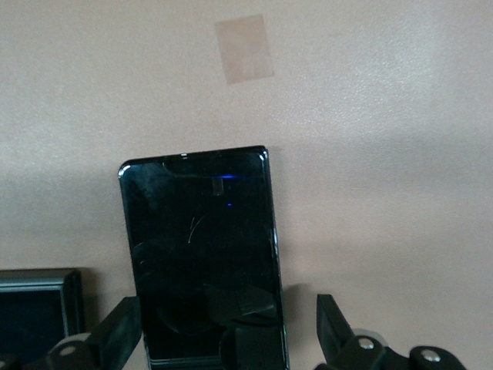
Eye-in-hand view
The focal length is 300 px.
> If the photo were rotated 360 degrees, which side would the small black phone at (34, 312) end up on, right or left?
left
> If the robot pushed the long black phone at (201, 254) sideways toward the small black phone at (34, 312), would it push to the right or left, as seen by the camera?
left
